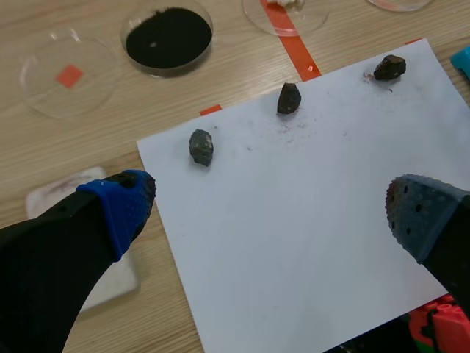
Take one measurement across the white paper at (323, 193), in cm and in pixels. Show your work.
True size ≈ 18.3 cm
Endpoints: (296, 113), (370, 328)
Size in pixels = sqrt((370 - 296)^2 + (328 - 113)^2) = 227 px
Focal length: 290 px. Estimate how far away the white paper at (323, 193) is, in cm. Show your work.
Depth = focal length * true size / size in pixels = 290 * 18.3 / 227 = 23.4 cm
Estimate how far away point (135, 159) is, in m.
0.247
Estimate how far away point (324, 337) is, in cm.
20.9
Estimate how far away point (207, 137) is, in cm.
23.6
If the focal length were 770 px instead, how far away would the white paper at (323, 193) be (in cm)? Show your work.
Depth = focal length * true size / size in pixels = 770 * 18.3 / 227 = 62.1 cm
